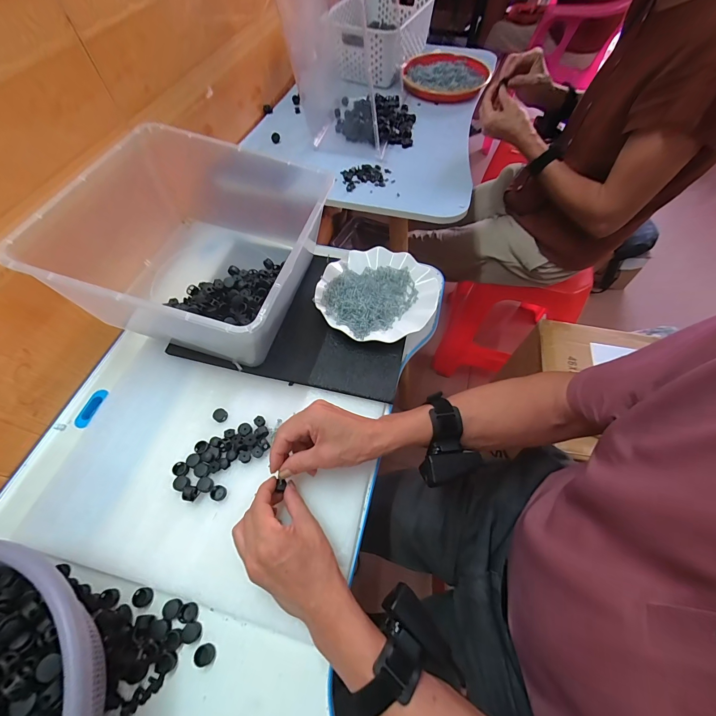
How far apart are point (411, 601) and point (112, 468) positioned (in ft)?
1.245

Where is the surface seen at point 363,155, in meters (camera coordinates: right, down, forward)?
(0.010, -0.409, 0.669)

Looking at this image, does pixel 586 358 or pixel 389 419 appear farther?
pixel 586 358

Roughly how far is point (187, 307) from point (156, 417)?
159mm

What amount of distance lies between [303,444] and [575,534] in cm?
28.8

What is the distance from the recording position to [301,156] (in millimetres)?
645

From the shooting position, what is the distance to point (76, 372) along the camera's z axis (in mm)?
474

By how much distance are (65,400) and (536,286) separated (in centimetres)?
95.3

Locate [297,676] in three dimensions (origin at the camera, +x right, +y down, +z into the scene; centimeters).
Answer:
(-5.9, 31.0, 32.2)

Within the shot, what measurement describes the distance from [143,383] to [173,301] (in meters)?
0.128

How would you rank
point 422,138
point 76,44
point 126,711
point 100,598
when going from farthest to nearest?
1. point 422,138
2. point 76,44
3. point 100,598
4. point 126,711

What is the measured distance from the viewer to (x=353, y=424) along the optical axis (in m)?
0.370

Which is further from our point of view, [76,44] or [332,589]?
[76,44]

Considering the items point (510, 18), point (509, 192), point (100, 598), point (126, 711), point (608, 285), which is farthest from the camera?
point (510, 18)

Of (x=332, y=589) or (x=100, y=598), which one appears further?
(x=100, y=598)

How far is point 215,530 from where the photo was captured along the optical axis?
1.227 feet

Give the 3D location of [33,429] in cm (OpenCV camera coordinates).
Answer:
(-42.6, 9.4, 43.5)

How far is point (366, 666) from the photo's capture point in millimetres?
280

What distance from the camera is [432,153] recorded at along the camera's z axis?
2.289ft

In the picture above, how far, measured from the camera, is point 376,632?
0.304 meters

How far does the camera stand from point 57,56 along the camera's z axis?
0.370 meters

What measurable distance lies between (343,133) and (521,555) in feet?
2.708

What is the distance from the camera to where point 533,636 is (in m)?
0.321
